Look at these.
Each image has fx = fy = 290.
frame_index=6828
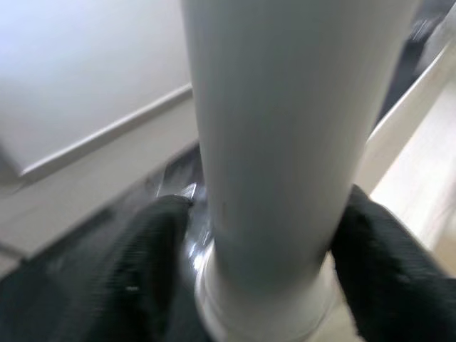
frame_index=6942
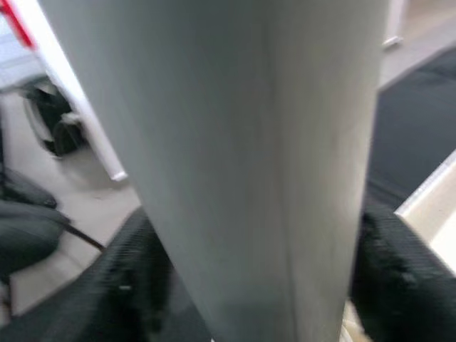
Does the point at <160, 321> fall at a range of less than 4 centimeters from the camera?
no
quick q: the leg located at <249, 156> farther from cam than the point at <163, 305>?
no
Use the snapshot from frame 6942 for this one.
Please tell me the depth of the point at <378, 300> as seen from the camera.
roughly 6 centimeters
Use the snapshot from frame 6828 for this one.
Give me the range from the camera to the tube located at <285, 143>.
roughly 5 centimeters
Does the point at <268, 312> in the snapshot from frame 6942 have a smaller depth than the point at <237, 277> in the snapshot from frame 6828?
yes
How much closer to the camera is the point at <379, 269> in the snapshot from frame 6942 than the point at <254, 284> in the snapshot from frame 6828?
2 centimeters
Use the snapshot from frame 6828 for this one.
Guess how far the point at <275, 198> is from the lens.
roughly 6 centimeters
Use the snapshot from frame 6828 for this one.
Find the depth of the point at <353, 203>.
roughly 8 centimeters
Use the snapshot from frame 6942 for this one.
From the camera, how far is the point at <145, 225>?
roughly 7 centimeters
